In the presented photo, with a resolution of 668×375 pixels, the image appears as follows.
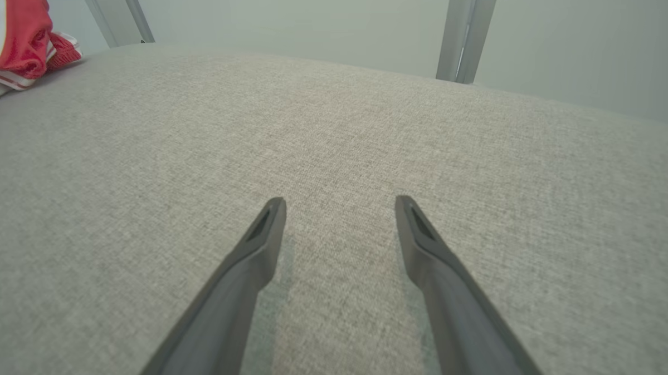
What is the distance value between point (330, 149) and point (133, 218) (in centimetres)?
11.3

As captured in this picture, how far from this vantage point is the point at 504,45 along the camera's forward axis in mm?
412

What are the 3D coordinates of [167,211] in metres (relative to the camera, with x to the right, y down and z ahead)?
(-0.085, 0.012, 0.138)

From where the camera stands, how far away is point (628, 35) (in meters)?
0.33

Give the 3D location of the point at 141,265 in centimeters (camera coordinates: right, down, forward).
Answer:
(-8.3, 3.4, 11.5)

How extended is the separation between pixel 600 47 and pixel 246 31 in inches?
25.31

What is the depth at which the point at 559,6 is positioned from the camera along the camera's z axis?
0.35 meters

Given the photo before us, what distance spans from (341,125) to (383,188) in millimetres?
69

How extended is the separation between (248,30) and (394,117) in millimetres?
574

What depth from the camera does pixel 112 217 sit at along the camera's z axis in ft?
0.45

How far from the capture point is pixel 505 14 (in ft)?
1.26

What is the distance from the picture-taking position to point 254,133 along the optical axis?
191 millimetres

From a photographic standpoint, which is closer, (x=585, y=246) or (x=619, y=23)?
(x=585, y=246)

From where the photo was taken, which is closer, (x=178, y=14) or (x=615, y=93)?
(x=615, y=93)

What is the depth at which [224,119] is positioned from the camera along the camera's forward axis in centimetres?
20.8

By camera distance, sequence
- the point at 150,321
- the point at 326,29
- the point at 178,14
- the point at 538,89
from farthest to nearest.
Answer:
the point at 178,14, the point at 326,29, the point at 538,89, the point at 150,321

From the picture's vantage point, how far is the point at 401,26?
0.46m

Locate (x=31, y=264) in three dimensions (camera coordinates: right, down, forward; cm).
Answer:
(-14.1, 3.6, 11.9)

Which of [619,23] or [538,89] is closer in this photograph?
[619,23]

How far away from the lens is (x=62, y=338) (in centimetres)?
9.3

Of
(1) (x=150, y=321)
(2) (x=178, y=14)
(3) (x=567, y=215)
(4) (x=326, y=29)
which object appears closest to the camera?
(1) (x=150, y=321)

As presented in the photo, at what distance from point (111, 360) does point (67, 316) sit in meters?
0.03

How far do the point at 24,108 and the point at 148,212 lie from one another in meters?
0.29
